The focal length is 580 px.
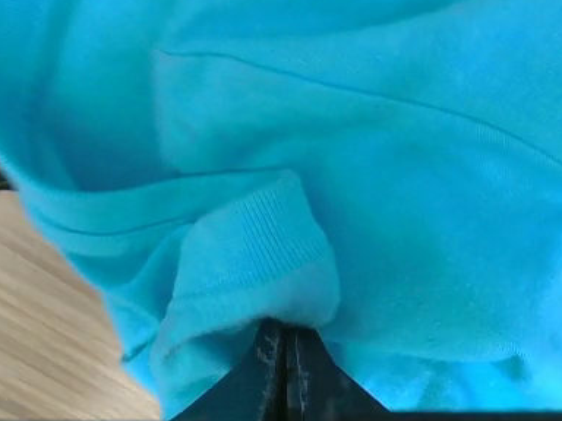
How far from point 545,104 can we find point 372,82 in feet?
0.14

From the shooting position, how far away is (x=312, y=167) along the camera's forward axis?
15.0cm

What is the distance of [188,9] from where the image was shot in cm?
14.0

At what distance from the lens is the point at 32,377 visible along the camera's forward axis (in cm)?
18.2

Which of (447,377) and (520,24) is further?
(447,377)

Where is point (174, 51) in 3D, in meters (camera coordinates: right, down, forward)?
(-0.025, -0.038, 0.143)

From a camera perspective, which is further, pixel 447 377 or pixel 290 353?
pixel 447 377

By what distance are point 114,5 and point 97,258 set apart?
0.211 feet

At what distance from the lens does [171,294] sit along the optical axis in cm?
15.5

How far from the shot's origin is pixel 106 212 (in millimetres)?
151

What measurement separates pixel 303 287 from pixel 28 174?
74mm

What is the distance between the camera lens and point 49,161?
0.15 m

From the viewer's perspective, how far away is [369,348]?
0.15 metres

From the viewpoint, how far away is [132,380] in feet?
0.59

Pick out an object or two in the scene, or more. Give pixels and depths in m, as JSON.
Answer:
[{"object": "turquoise t-shirt", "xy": [271, 282], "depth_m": 0.133}]

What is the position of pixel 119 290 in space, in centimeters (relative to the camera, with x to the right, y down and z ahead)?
(-4.4, 2.2, 15.7)

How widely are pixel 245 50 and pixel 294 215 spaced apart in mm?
41
